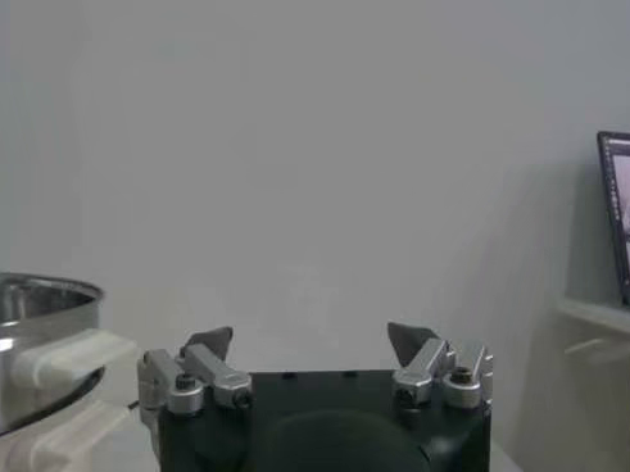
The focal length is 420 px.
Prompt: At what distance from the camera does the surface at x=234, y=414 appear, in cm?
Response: 14.2 centimeters.

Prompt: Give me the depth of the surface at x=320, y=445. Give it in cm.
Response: 12.4 centimeters.

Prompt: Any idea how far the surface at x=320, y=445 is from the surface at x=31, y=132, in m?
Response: 0.637 meters.

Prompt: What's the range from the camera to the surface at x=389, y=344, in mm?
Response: 648 millimeters.

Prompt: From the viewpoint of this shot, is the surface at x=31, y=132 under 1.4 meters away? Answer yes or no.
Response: Yes.

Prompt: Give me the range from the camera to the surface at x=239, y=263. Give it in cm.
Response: 62.1 centimeters.

